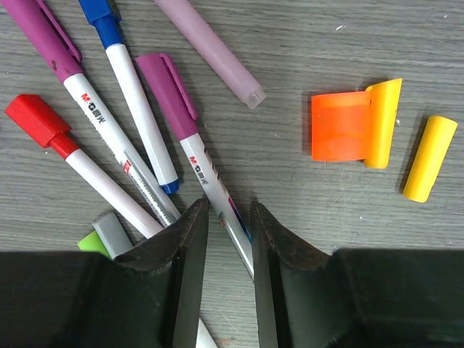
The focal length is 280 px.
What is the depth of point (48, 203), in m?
0.15
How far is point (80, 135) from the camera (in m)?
0.14
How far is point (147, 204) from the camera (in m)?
0.15
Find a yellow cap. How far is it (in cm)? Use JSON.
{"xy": [440, 128], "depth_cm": 13.1}
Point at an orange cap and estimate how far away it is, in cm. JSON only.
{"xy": [341, 119], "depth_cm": 12.7}
